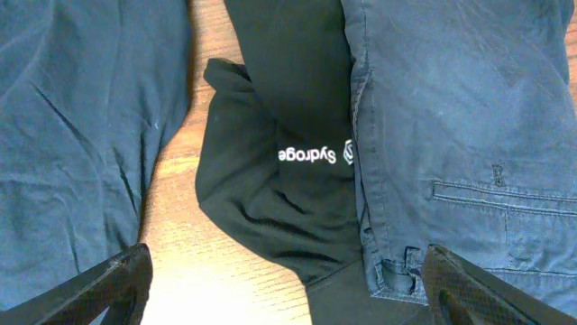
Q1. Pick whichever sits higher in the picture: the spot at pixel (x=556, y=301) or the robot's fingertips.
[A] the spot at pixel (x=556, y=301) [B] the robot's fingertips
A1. [B] the robot's fingertips

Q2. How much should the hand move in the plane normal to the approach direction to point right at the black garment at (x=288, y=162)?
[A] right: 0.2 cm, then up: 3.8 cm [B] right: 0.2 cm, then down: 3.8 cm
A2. [B] right: 0.2 cm, then down: 3.8 cm

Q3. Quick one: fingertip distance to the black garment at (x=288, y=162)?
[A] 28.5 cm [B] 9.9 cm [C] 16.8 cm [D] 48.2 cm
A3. [C] 16.8 cm

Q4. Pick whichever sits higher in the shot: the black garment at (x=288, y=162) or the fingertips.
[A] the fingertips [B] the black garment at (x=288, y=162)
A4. [B] the black garment at (x=288, y=162)

